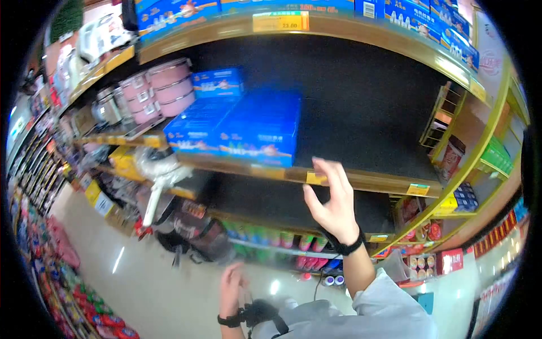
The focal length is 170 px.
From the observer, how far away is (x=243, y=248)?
44.49 inches

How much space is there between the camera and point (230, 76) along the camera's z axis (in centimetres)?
48.9

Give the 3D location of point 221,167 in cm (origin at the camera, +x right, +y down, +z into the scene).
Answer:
(-14.6, -0.8, 49.6)

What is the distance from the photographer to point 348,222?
0.269m

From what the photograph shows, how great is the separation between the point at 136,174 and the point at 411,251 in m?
1.832

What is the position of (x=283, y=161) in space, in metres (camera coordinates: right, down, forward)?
(0.031, -0.020, 0.426)

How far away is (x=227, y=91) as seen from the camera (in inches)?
20.34

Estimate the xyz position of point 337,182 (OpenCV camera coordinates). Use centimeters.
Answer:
(10.8, 2.0, 26.6)

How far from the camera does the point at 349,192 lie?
27.7 cm

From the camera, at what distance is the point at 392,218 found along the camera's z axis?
0.681 metres

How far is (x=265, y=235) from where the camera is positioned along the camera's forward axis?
0.909 metres

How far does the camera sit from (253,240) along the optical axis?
96.4 cm

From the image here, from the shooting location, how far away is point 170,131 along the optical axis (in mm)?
438
